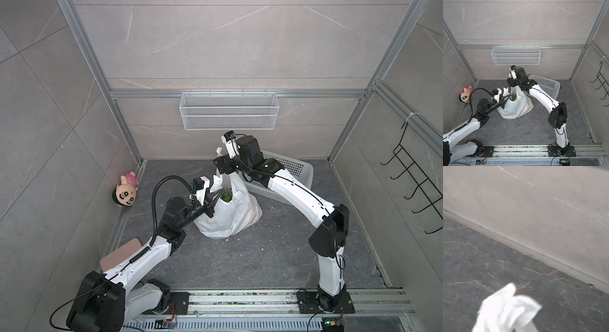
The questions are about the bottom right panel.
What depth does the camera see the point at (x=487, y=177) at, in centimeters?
47.3 cm, roughly.
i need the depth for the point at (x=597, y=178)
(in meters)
Around 0.352 m.
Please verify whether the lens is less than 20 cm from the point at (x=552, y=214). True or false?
False
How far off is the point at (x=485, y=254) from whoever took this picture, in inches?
It's roughly 20.5 in from the lens.
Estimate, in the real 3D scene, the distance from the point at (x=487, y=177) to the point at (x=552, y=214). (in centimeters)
Around 15.6 cm, point to point.
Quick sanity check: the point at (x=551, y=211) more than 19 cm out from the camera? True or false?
True
